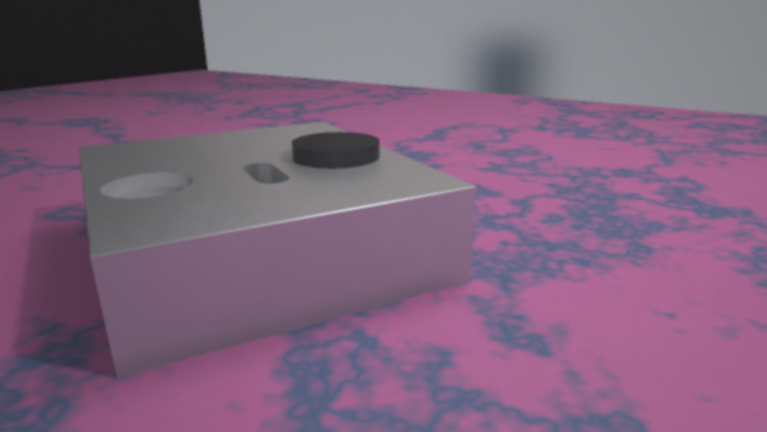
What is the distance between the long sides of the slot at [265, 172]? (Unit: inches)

0.6

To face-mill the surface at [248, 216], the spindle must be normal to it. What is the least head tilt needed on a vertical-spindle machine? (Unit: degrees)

0

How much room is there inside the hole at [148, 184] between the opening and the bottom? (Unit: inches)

0.3

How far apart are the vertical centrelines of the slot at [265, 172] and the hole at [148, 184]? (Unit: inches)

2.1

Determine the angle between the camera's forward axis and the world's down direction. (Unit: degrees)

69

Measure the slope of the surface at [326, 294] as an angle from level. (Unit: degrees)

90

